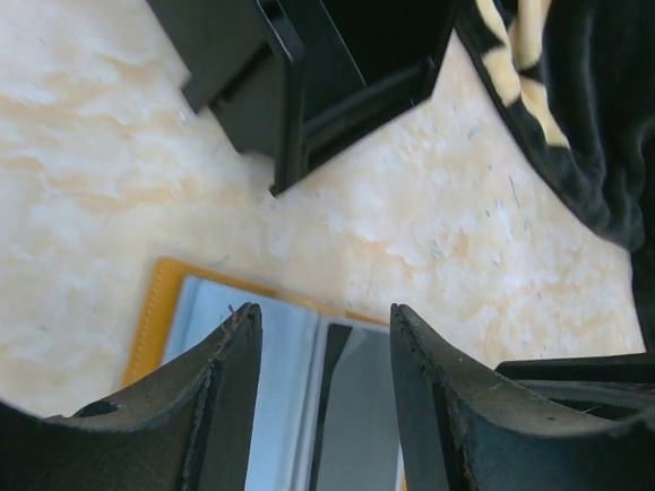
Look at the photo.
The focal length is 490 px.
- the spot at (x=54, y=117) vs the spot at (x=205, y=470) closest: The spot at (x=205, y=470)
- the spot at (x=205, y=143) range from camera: 22.7 cm
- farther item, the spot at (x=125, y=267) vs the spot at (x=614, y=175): The spot at (x=614, y=175)
